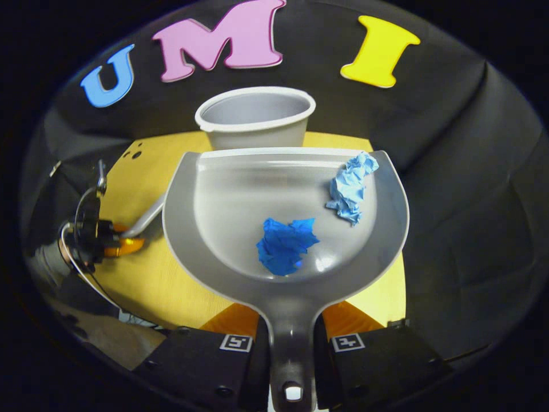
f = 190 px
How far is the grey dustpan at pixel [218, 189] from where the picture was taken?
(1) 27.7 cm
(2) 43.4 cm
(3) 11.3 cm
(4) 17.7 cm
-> 4
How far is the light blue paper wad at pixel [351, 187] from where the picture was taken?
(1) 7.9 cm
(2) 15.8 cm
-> 2
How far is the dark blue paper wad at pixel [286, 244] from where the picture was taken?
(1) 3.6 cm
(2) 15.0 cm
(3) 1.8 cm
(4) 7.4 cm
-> 2
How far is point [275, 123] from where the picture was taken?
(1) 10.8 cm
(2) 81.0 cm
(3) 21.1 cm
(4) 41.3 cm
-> 3
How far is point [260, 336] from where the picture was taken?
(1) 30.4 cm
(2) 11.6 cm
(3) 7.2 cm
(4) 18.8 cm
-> 3
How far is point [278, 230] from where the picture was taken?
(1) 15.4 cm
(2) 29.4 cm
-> 1
